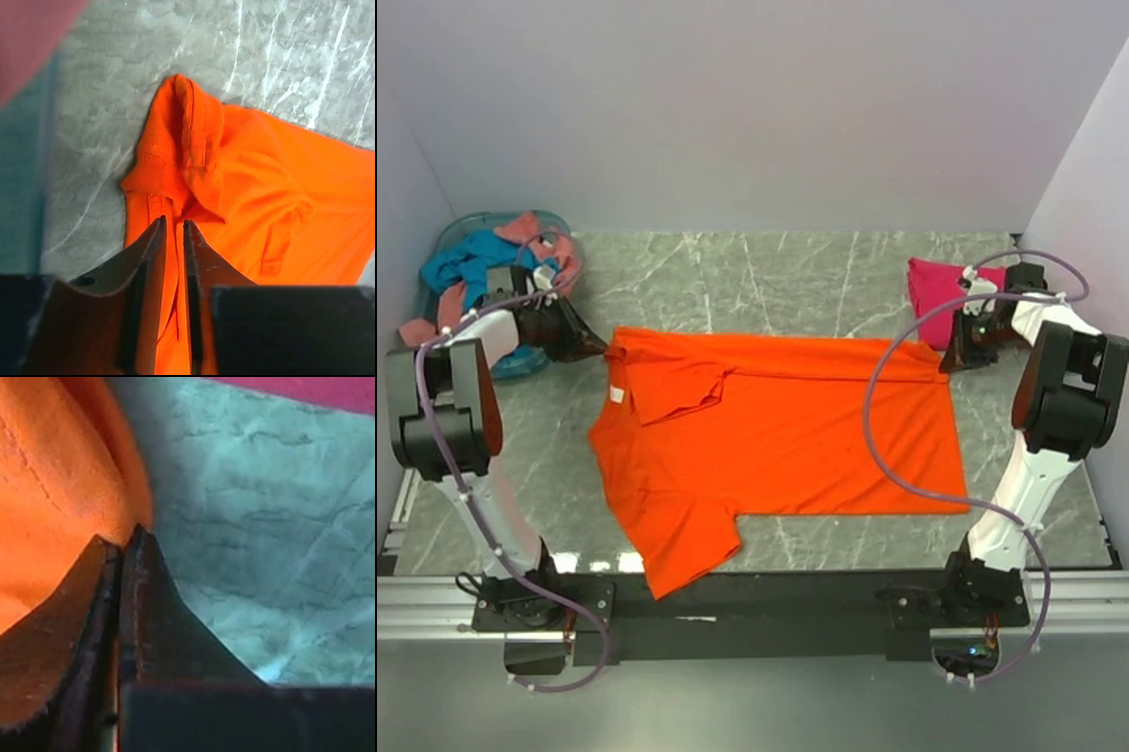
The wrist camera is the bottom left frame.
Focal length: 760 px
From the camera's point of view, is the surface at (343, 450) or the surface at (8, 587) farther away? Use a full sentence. Of the surface at (8, 587) and the surface at (343, 450), the one sitting further away is the surface at (8, 587).
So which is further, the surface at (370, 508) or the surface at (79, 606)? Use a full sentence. Looking at the surface at (370, 508) and the surface at (79, 606), the one further back is the surface at (370, 508).
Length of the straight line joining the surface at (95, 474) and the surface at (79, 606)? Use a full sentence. distance from the surface at (95, 474) to the surface at (79, 606) is roughly 3.7 cm
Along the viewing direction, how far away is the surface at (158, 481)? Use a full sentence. The surface at (158, 481) is at a depth of 14.6 cm.
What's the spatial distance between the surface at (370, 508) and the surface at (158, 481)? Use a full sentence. The distance of the surface at (370, 508) from the surface at (158, 481) is about 4.0 cm.
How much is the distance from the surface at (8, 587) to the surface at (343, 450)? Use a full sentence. The 3D distance between the surface at (8, 587) and the surface at (343, 450) comes to 7.9 cm.
